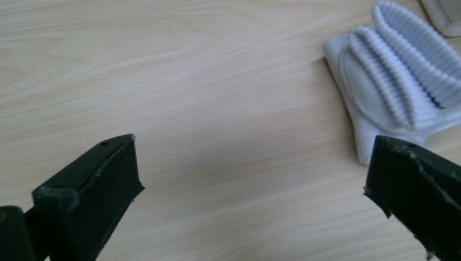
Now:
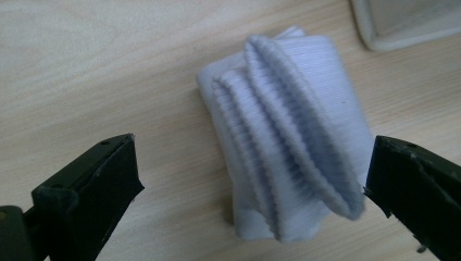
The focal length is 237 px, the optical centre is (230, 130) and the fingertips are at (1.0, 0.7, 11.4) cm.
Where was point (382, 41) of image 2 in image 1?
[455, 26]
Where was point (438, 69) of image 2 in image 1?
out of view
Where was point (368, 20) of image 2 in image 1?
[440, 13]
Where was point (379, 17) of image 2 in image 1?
[452, 8]
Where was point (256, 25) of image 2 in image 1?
[356, 22]
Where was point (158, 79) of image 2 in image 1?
[291, 53]
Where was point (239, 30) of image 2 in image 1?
[345, 25]
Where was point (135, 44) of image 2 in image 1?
[277, 31]
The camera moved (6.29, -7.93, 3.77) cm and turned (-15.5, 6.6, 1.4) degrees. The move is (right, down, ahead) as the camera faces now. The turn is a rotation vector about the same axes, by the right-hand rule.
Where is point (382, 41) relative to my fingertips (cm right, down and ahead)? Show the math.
In image 1: (455, 26)
Lens distortion: small
Without the rotation = (455, 26) rotated by (15.5, -6.6, -1.4) degrees = (436, -52)
Shift in y = -52 - 41 = -93 px
Pixels from centre = -52 - 130 = -182 px
Depth = (focal length × move down - pixels from centre × move ahead) / shift = (237 × (-7.93) - (-182) × 3.77) / (-93) = (-1879.41 - (-686.14)) / (-93) = -1193.27 / (-93) = 12.8 cm
Right of the camera = (x - centre x) × depth / focal length = (382 - 230) × 12.8 / 237 = 8.2 cm
Down from the camera = (y - centre y) × depth / focal length = (41 - 130) × 12.8 / 237 = -4.8 cm
Offset = (right, down, depth) - fingertips = (8.2, -4.8, 12.8) - (1.0, 0.7, 11.4) = (7.2, -5.5, 1.4) cm
Between the fingers? no
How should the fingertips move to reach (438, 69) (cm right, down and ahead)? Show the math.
In image 1: out of view, so can't triangulate
Depth ≈ 15.0 cm
Right of the camera ≈ 13.3 cm
Down from the camera ≈ -4.0 cm
Offset = (right, down, depth) - fingertips = (13.3, -4.0, 15.0) - (1.0, 0.7, 11.4) = (12.3, -4.7, 3.6) cm
Between the fingers? no
